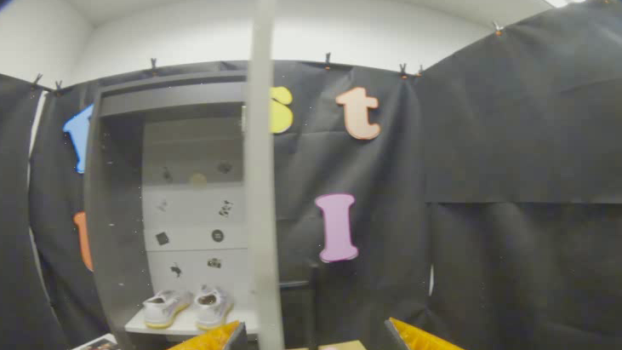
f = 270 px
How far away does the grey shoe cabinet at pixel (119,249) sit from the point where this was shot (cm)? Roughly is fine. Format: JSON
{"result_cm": 54}
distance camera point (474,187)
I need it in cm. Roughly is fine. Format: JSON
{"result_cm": 90}
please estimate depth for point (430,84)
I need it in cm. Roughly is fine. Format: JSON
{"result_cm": 110}
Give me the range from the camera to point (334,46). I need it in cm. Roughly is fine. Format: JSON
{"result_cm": 116}
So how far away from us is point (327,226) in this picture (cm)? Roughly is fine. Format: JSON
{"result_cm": 103}
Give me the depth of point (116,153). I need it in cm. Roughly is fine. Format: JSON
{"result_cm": 58}
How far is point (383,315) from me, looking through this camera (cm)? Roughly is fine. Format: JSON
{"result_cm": 100}
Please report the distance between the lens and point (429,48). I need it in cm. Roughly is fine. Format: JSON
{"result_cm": 122}
